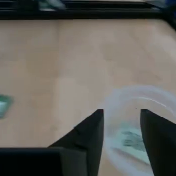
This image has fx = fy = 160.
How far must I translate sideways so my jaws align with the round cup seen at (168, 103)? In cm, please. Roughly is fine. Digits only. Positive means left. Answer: -8
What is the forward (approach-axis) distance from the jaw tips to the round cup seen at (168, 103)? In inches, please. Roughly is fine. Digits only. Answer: 5
